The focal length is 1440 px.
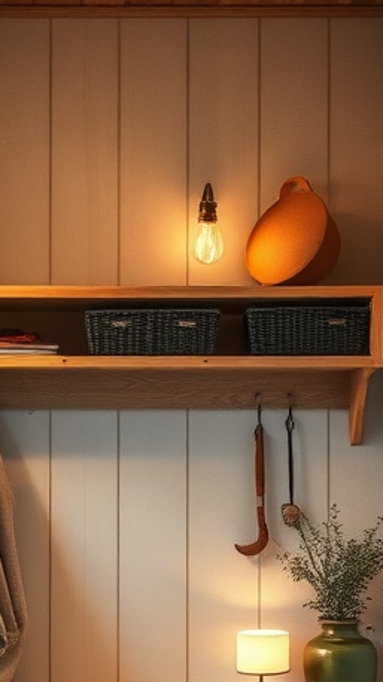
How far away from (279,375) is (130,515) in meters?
0.54

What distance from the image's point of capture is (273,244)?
3.67 metres

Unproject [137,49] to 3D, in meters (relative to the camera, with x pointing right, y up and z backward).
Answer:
(-0.14, 0.78, -3.92)

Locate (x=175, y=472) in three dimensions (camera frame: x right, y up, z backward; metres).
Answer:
(-0.04, -0.35, -3.81)

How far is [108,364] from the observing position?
356 cm

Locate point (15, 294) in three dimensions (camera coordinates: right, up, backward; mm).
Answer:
(-436, 115, -3584)

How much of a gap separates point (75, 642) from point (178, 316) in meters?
0.92

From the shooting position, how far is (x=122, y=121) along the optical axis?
3.90 meters

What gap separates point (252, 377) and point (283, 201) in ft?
1.52

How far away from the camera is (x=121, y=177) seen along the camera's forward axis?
153 inches

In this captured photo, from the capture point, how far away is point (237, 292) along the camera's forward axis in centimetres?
356

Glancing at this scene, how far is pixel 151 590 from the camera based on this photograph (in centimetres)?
377

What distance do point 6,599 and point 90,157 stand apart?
3.93 ft

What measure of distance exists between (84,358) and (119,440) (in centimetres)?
34

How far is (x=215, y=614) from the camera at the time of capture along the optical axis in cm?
378

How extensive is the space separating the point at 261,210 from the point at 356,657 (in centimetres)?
122

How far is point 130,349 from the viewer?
358 centimetres

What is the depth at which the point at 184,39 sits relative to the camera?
3.92 m
